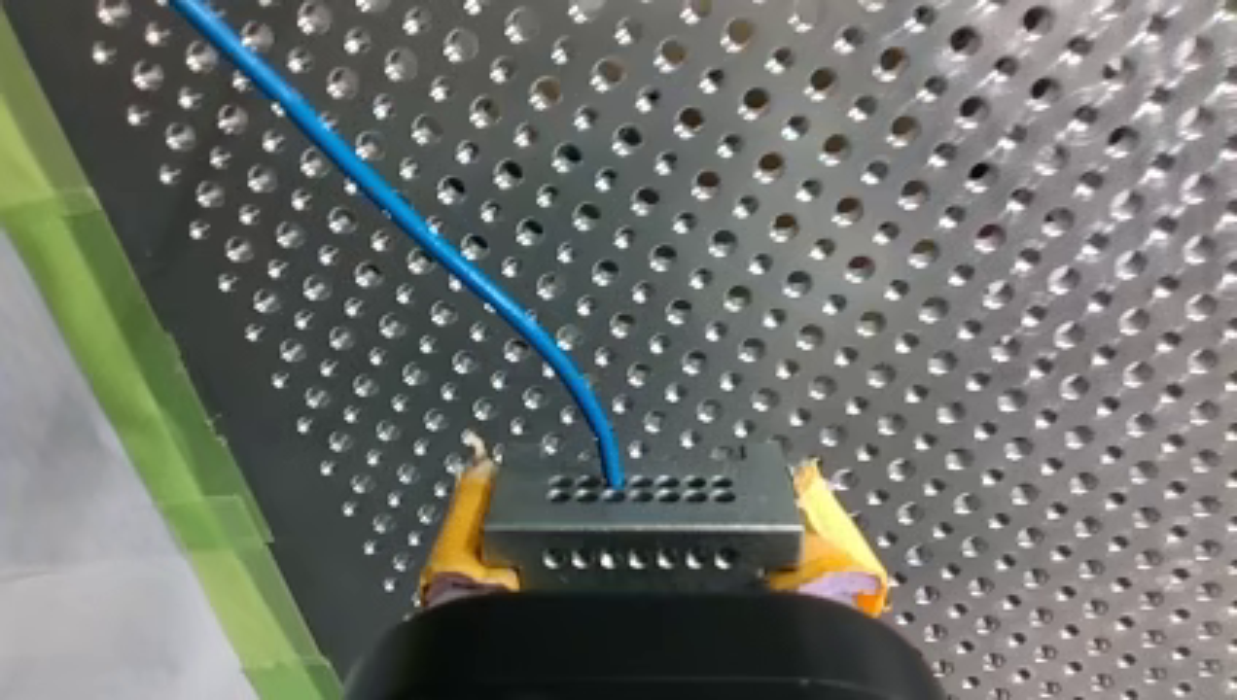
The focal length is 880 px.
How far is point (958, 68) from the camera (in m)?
0.25
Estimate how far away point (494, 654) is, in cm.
7.8
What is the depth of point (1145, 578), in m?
0.33
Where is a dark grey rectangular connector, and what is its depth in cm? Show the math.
Location: (698, 529)
Edge pixels: (488, 519), (797, 515)
Size in the image = sqrt((797 - 488)**2 + (519 - 515)**2) = 309 px
Actual size ~ 4.1 cm
Depth = focal length * actual size / size in the image = 880 * 4.1 / 309 = 11.7 cm
